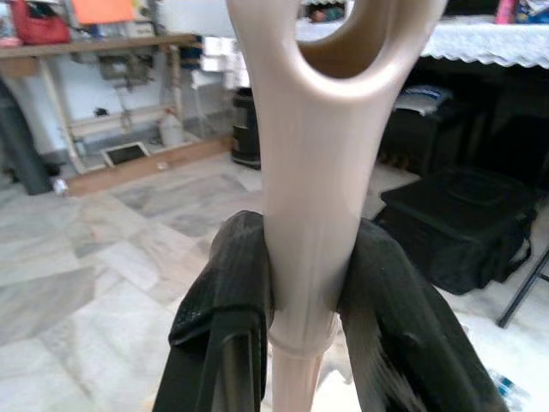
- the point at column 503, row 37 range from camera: 108 cm
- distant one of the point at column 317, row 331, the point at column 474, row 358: The point at column 317, row 331
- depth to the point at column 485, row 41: 112 cm
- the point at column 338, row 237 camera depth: 7 cm
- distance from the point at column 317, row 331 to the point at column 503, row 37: 134 cm
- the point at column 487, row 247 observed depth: 97 cm
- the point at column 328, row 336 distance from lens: 10 cm
